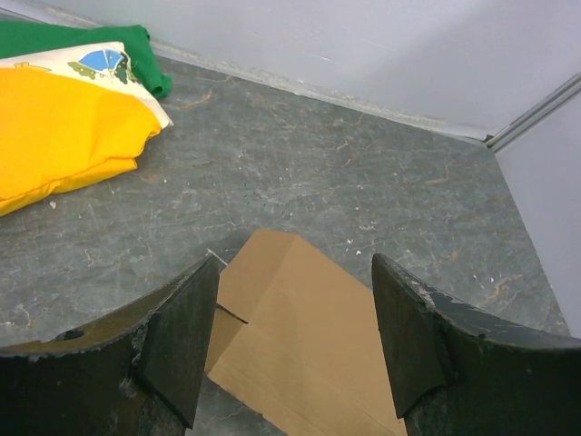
- Depth reading at the cardboard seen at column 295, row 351? Reply in plain English.
- Looking through the camera, the cardboard is about 35.7 cm away.
- Quick one: lateral offset from the jaws to the cardboard? Reply in plain English.
- In the left-right direction, the cardboard is displaced from the claw by 0.2 cm right.
